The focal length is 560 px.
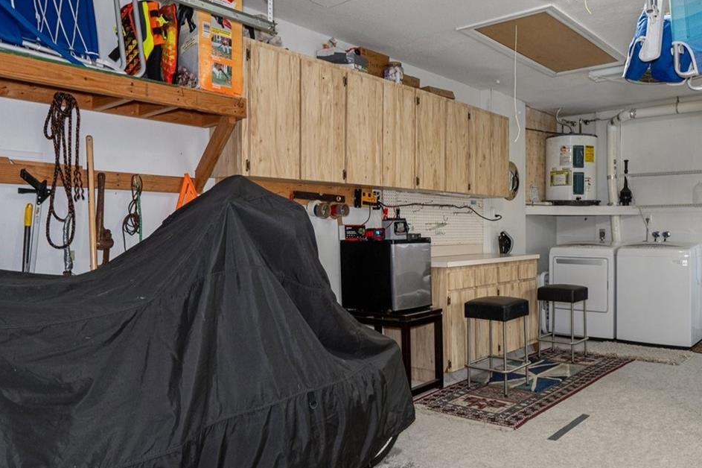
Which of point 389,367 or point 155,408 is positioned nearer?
point 155,408

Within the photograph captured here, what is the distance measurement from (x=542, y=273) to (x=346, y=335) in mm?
4410

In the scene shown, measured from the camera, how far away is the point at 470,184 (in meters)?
5.06

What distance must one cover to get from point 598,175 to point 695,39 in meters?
4.94

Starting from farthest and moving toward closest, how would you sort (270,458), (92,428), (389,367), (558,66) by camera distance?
1. (558,66)
2. (389,367)
3. (270,458)
4. (92,428)

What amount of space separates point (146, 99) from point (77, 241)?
795 mm

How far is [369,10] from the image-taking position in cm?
382

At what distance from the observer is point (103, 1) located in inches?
125

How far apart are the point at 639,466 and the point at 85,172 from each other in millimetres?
3198

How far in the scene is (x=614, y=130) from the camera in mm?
6396

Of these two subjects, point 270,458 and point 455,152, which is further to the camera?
point 455,152

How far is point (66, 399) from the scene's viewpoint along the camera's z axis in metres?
1.77

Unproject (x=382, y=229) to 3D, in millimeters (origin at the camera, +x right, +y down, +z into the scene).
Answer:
(266, -32, 4512)

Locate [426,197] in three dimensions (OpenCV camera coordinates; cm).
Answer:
(70, -32, 509)

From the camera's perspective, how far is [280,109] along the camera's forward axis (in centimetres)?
352

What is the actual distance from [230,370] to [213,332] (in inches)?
6.0

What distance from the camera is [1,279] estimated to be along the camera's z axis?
194 cm

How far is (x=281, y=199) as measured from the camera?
2.57 meters

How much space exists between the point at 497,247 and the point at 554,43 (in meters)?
2.23

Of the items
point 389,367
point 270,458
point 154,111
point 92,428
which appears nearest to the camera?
point 92,428

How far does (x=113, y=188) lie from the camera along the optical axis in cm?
313

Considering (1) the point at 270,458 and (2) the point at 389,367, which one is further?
(2) the point at 389,367

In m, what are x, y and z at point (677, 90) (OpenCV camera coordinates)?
(3.41, -1.49, 5.59)
